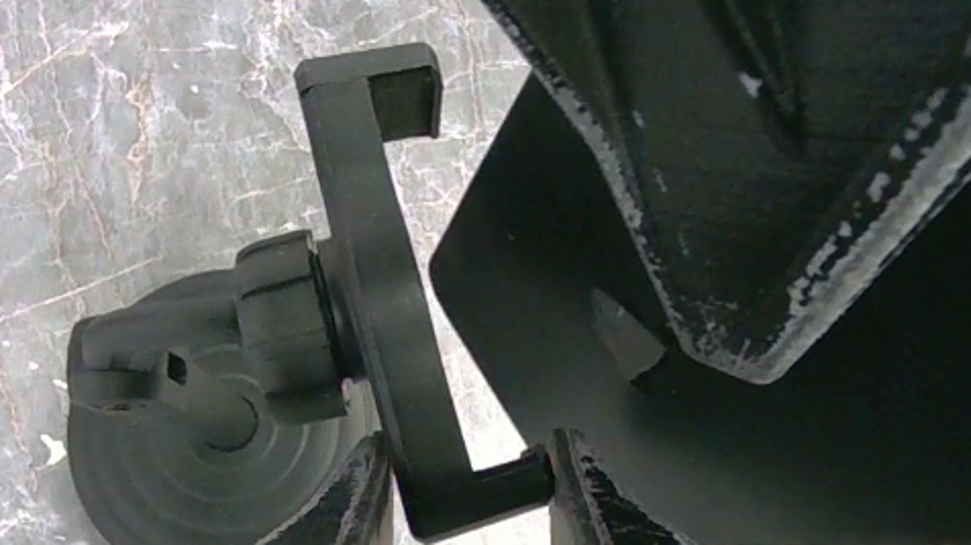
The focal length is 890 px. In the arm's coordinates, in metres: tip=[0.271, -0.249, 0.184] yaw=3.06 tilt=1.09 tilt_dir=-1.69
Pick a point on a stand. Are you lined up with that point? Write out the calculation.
Stand: pixel (360, 239)
Going straight down, the gripper lands at: (485, 452)
Offset right in the image: about -0.019 m
Offset up in the image: about 0.029 m
Image right, in the arm's axes = (cos(yaw), sin(yaw)) = (cos(3.06), sin(3.06)) = (-0.997, 0.082)
Image up, in the arm's axes = (-sin(yaw), cos(yaw)) = (-0.082, -0.997)
Move = offset right * image right + offset up * image up = -0.019 * (-0.997, 0.082) + 0.029 * (-0.082, -0.997) = (0.017, -0.030) m
Target = tip + move = (0.271, -0.249) + (0.017, -0.030) = (0.288, -0.279) m
Distance to move = sqrt(0.017^2 + (-0.030)^2) = 0.034 m
Lined up (within 0.02 m)? 0.034 >= 0.02, so no
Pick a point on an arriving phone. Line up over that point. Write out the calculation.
Arriving phone: pixel (925, 380)
Going straight down, the gripper lands at: (485, 452)
Offset right in the image: about 0.035 m
Offset up in the image: about -0.001 m
Image right, in the arm's axes = (cos(yaw), sin(yaw)) = (cos(3.06), sin(3.06)) = (-0.997, 0.082)
Image up, in the arm's axes = (-sin(yaw), cos(yaw)) = (-0.082, -0.997)
Move = offset right * image right + offset up * image up = 0.035 * (-0.997, 0.082) + (-0.001) * (-0.082, -0.997) = (-0.035, 0.004) m
Target = tip + move = (0.271, -0.249) + (-0.035, 0.004) = (0.236, -0.245) m
Distance to move = sqrt((-0.035)^2 + 0.004^2) = 0.035 m
Lined up to begin with (within 0.02 m)? 0.035 >= 0.02, so no
